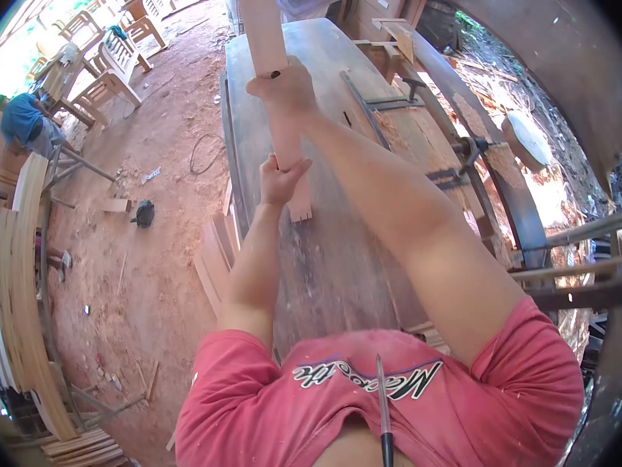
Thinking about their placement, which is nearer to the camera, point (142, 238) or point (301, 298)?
point (301, 298)

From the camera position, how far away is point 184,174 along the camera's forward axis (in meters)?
1.549

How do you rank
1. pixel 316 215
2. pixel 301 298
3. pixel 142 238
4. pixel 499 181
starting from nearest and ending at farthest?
pixel 301 298, pixel 316 215, pixel 499 181, pixel 142 238

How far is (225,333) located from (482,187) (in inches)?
39.66

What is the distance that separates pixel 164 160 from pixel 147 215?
0.467 meters

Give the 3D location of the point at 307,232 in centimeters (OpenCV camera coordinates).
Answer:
(-0.9, -0.2, 62.4)

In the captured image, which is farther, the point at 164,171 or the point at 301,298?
the point at 164,171

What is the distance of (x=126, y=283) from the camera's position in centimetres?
138.0

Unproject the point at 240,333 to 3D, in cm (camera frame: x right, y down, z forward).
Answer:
(-9.6, 13.5, 29.3)

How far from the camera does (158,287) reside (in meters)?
1.402

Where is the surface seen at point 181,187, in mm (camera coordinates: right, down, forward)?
(-951, -340, 1548)

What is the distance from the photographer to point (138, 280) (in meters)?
1.399

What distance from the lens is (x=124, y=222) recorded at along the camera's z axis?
4.841 feet

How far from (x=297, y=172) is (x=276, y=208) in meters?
0.083

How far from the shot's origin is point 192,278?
4.600 feet

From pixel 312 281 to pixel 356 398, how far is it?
40.1 centimetres

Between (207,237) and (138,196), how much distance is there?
2.726 feet

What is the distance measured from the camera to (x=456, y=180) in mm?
634

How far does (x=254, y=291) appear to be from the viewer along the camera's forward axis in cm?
37.3

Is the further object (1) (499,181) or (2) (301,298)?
(1) (499,181)

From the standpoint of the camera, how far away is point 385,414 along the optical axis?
0.169m

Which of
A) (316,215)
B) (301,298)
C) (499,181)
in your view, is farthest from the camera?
(499,181)

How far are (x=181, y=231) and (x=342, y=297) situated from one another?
1.331 m
